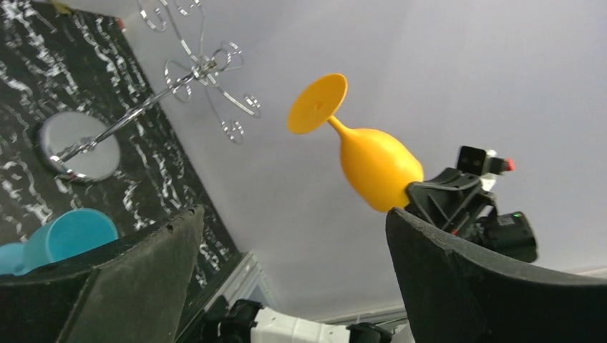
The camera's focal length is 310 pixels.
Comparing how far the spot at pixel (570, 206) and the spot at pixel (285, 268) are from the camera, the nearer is the spot at pixel (570, 206).
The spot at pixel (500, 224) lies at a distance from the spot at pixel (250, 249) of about 69 cm.
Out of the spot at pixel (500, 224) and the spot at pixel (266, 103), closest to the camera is the spot at pixel (500, 224).
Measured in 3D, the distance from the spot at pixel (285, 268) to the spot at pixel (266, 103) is 49 cm.
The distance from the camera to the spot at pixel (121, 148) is 67 cm.
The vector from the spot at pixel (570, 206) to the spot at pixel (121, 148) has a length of 99 cm.
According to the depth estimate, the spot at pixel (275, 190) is 85 cm from the camera.
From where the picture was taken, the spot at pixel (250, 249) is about 95 cm away.
